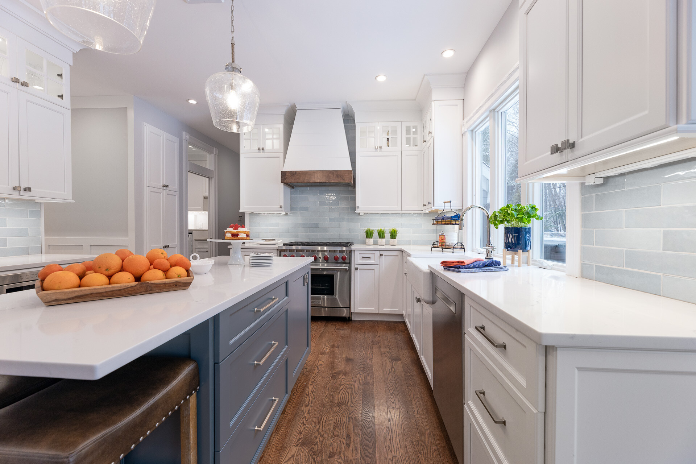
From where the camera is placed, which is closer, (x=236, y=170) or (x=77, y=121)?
(x=77, y=121)

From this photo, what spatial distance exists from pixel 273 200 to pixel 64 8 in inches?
125

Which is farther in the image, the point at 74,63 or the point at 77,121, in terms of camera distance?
the point at 77,121

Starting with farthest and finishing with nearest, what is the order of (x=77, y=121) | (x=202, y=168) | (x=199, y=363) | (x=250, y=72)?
(x=202, y=168) → (x=77, y=121) → (x=250, y=72) → (x=199, y=363)

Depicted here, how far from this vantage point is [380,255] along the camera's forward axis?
12.1ft

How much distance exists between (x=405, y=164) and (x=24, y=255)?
13.3 ft

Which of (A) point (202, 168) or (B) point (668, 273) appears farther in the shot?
(A) point (202, 168)

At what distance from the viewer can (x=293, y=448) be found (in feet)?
5.20

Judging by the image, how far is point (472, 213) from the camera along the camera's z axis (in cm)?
321

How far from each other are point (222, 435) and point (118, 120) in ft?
14.0

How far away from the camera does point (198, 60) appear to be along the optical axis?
3.01 m

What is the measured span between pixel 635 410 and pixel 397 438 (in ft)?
4.10

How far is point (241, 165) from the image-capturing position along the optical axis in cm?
420

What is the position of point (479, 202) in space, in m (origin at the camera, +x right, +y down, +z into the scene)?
(1.37, -0.31, 3.10)

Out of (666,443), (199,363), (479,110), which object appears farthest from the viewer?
(479,110)

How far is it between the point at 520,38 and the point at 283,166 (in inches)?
123

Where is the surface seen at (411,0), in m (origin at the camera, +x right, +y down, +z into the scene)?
(0.46, -1.67, 2.16)

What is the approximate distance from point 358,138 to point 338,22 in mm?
1669

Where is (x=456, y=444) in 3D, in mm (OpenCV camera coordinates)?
(509, 1001, 1409)

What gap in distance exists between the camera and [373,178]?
3.98m

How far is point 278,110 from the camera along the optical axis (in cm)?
410

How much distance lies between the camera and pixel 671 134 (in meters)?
0.72

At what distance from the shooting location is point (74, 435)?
2.13ft
